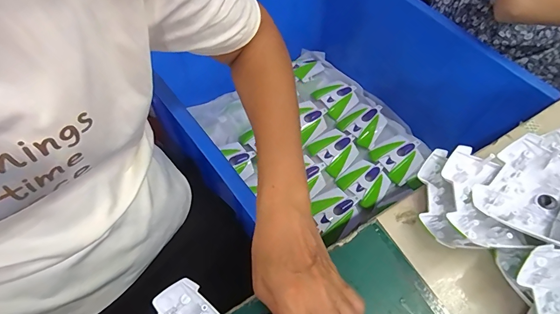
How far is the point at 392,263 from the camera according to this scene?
34.4 cm

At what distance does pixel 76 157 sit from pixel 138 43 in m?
0.10

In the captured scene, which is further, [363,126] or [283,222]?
[363,126]

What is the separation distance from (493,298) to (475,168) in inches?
4.97

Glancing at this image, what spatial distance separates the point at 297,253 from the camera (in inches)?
11.16

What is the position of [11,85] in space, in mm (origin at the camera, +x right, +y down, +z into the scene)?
(-161, -43, 207)

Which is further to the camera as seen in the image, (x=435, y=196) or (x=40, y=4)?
(x=435, y=196)

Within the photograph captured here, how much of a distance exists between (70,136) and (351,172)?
1.833 feet

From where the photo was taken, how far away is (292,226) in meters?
0.30

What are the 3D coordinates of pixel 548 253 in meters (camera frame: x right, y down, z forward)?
(0.226, 0.081, 0.290)

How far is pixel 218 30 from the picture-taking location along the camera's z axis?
1.035 feet

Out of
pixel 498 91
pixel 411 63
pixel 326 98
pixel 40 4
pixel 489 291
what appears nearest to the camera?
pixel 40 4

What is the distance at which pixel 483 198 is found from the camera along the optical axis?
340mm

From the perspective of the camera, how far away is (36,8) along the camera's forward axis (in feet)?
0.65

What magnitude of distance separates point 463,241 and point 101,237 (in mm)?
366

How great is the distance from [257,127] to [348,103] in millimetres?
513

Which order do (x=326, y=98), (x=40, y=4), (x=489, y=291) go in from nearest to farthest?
(x=40, y=4) → (x=489, y=291) → (x=326, y=98)

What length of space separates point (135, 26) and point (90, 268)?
0.26m

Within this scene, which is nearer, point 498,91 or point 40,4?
point 40,4

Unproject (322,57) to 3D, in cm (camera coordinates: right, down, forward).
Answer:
(11.0, -25.8, 89.5)

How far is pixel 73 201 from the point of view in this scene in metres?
0.33

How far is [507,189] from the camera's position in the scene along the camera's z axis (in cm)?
33.8

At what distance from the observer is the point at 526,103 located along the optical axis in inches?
21.27
